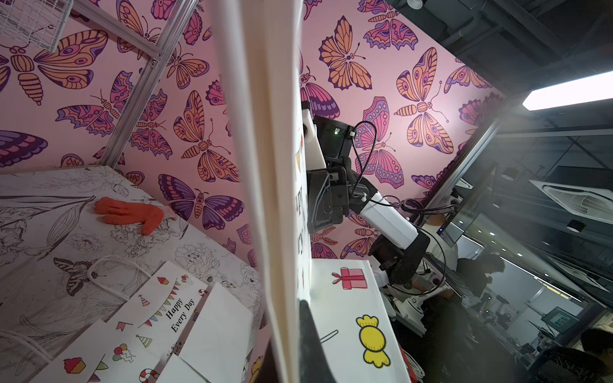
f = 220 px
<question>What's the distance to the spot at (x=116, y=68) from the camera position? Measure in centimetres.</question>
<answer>~59.2 centimetres</answer>
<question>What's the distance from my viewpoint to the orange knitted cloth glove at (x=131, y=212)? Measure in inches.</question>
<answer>~23.4 inches</answer>
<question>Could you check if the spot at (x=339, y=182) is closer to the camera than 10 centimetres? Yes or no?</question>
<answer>no</answer>
